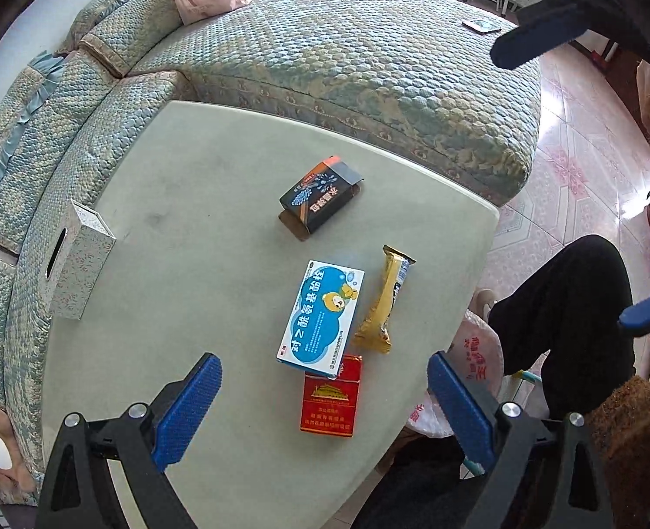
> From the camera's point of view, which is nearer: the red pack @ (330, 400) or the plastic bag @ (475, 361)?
the red pack
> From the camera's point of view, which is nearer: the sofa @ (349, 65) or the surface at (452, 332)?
the surface at (452, 332)
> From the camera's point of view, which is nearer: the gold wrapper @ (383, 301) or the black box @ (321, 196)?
the gold wrapper
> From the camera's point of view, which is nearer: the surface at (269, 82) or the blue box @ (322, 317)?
the blue box @ (322, 317)
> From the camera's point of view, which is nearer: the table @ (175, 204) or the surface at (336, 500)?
the surface at (336, 500)
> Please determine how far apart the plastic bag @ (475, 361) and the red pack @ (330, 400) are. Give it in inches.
Around 18.1 inches, point to point.
